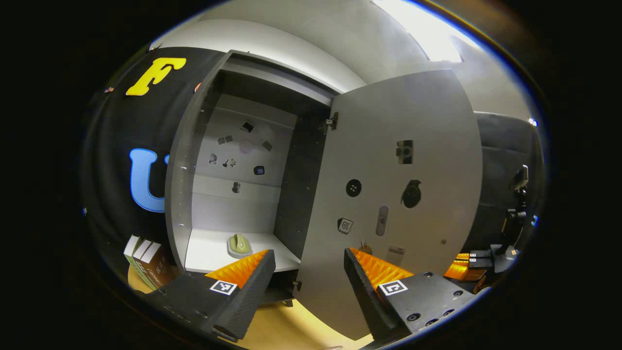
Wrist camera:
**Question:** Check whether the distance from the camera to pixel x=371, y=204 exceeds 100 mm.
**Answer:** yes

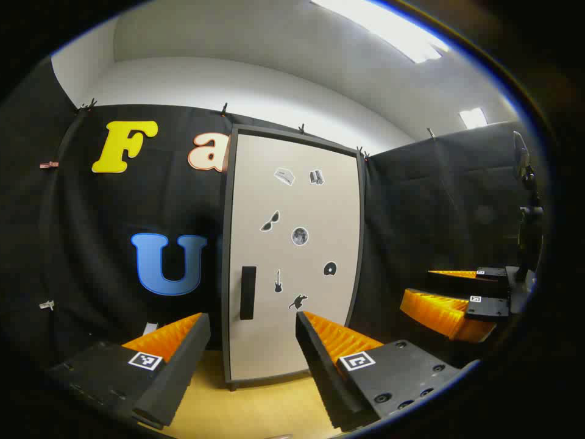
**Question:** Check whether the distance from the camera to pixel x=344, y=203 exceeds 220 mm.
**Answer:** yes

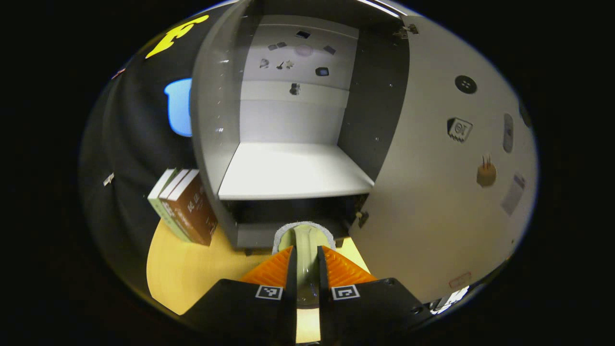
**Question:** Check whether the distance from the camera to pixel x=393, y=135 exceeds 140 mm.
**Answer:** yes

